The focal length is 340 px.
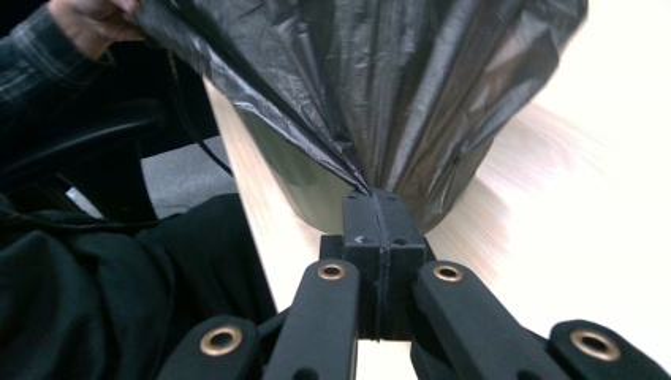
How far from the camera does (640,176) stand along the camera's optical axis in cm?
23.9

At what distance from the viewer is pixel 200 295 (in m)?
0.329

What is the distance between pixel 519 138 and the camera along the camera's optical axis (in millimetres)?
291

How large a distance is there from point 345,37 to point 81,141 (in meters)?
0.420

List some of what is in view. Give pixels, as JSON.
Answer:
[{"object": "green bin", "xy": [296, 179]}]

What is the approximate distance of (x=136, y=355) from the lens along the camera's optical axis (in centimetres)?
25.2

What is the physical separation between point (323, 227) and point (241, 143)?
171mm

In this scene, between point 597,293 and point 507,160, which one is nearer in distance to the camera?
point 597,293

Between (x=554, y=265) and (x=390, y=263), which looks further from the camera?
(x=554, y=265)

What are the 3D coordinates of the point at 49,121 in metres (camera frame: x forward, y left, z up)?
(0.413, 0.345, 0.085)

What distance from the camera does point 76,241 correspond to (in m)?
0.337

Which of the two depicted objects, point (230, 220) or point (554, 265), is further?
point (230, 220)

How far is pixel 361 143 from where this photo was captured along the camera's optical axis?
128 millimetres

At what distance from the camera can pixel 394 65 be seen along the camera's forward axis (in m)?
0.141

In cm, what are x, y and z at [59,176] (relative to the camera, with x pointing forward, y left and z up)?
(46.1, 37.2, 2.0)

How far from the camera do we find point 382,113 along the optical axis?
0.140m

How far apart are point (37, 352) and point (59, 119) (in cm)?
33.3

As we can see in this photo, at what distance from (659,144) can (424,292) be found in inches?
11.67
